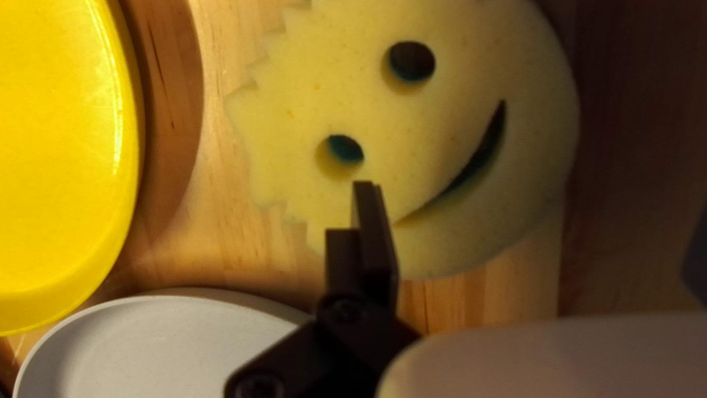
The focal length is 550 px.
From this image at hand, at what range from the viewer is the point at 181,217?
0.783 feet

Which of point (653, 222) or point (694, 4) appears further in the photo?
point (653, 222)

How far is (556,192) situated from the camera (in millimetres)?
168

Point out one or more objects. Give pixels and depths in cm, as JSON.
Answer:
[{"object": "light wooden table", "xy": [232, 246], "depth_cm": 24.0}]

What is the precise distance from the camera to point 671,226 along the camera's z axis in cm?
20.3

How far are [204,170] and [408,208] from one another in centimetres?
9.5

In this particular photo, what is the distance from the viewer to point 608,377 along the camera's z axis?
0.236ft

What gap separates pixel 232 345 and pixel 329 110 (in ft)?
0.468

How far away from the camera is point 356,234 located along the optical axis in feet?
0.420

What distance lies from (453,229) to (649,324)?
0.322 feet

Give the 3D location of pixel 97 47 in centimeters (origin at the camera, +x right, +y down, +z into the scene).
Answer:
(-10.0, -5.9, 20.9)

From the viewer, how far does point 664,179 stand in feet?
0.647

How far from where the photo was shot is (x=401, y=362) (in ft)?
0.252

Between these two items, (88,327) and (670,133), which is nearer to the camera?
(670,133)

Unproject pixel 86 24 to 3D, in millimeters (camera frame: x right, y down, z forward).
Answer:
(-102, -67, 206)

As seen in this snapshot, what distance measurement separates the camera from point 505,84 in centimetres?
15.8

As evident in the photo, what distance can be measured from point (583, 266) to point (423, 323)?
0.067m

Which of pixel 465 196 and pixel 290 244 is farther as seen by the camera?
pixel 290 244
